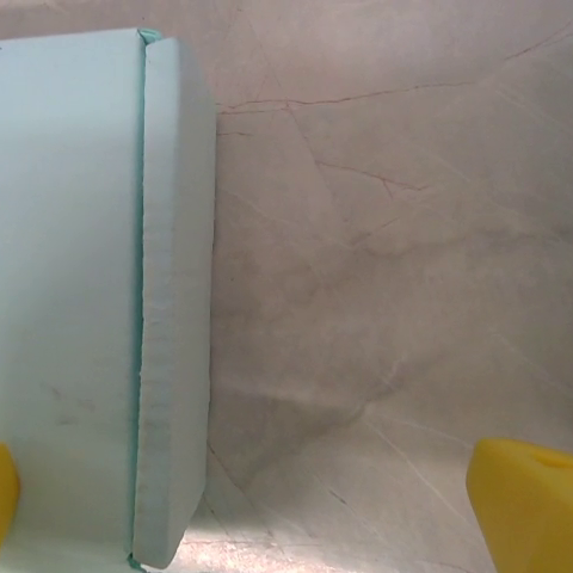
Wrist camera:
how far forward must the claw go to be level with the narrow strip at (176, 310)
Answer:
14 millimeters
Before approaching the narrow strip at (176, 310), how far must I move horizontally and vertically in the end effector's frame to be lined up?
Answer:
left: 13 millimeters / up: 27 millimeters
